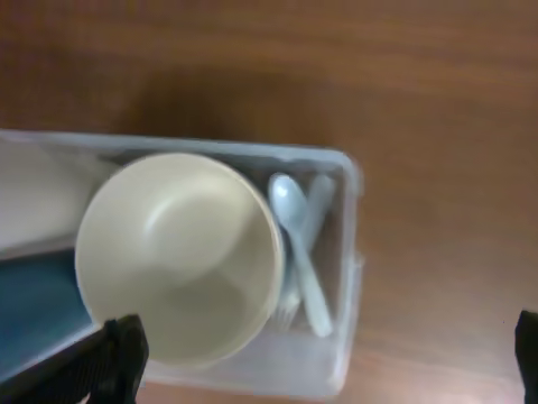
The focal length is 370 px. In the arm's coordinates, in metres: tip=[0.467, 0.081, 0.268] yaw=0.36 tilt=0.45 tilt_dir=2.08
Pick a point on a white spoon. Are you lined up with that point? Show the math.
White spoon: pixel (297, 241)
Where the gripper would land: (342, 239)
Gap right in the picture ≈ -0.043 m
Gap up in the picture ≈ -0.002 m
Picture right, in the arm's axes = (cos(yaw), sin(yaw)) = (cos(0.36), sin(0.36)) = (0.936, 0.352)
Picture up, in the arm's axes = (-sin(yaw), cos(yaw)) = (-0.352, 0.936)
Move = gap right × picture right + gap up × picture up = -0.043 × (0.936, 0.352) + (-0.002) × (-0.352, 0.936) = (-0.040, -0.017) m
New position = tip + move = (0.467, 0.081) + (-0.040, -0.017) = (0.427, 0.064) m
Distance to move = √((-0.040)² + (-0.017)²) = 0.043 m
Lined up (within 0.02 m)? 0.043 ≥ 0.02, so no
